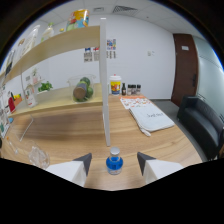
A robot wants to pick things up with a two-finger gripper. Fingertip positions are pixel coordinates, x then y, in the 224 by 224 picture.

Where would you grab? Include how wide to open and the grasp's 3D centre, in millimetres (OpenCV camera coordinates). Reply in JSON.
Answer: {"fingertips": [[105, 156], [124, 160]], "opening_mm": 39, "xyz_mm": [6, 96, 165]}

